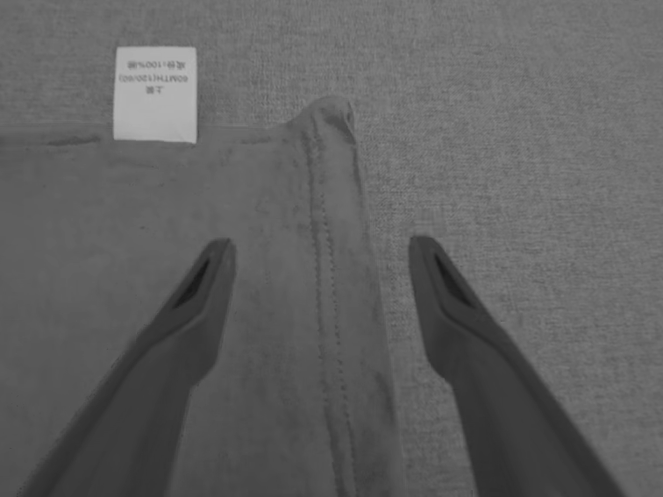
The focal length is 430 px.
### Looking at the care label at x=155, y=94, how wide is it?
Approximately 27mm.

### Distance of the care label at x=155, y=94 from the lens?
Maybe 141mm.

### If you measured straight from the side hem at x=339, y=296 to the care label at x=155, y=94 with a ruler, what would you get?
Somewhere around 88mm.

